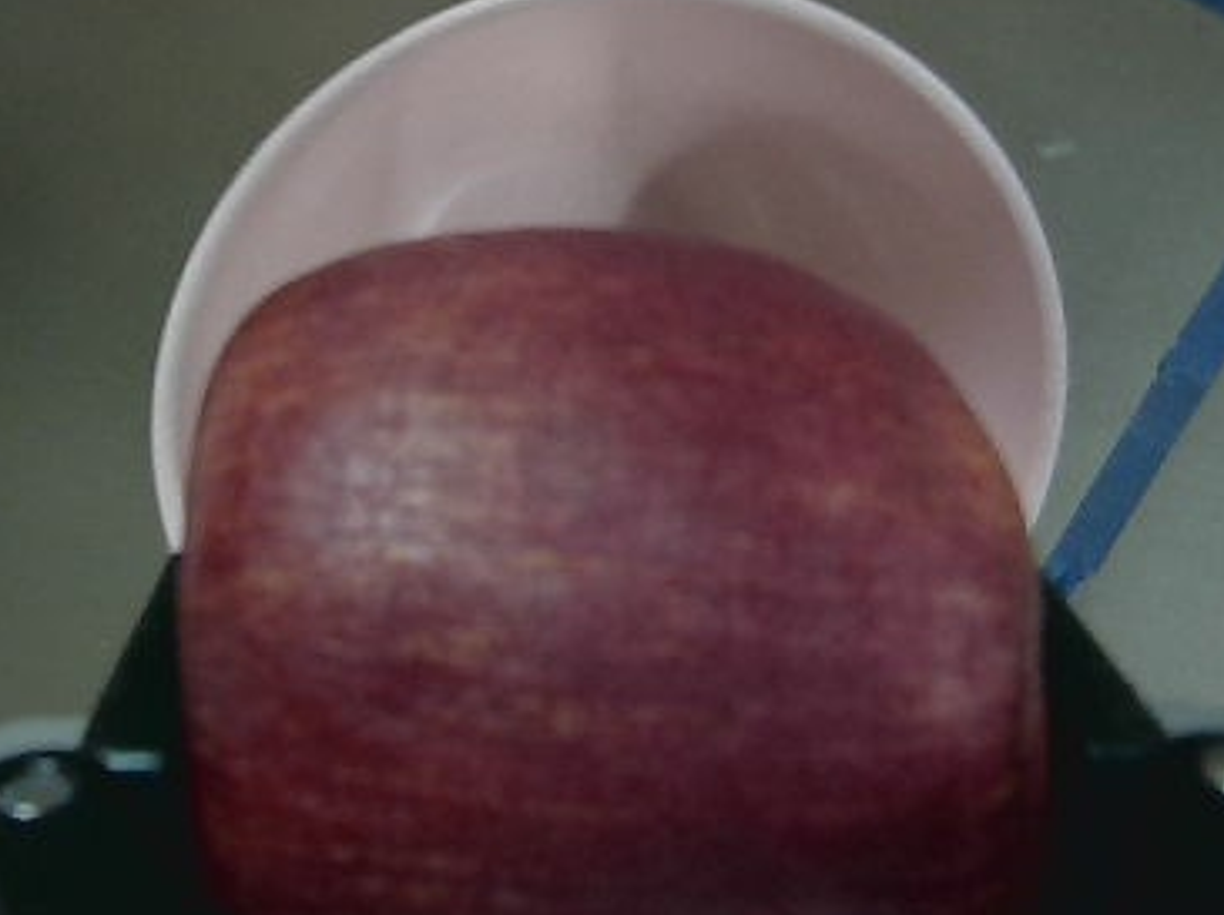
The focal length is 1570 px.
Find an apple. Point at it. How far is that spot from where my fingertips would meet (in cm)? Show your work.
Where the fingertips would meet: pixel (589, 629), depth ≈ 15.9 cm
Apple: pixel (608, 581), depth ≈ 10.6 cm
Ahead = object depth − fingertip depth = 10.6 − 15.9 = -5.3 cm
Right of the fingertips ≈ -0.3 cm
Down from the fingertips ≈ -1.6 cm
Straight-line distance = √(ahead² + right² + down²) = √((-5.3)² + (-0.3)² + (-1.6)²) = 5.5 cm
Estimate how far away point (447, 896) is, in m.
0.10
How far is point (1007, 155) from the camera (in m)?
0.26
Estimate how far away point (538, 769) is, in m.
0.10
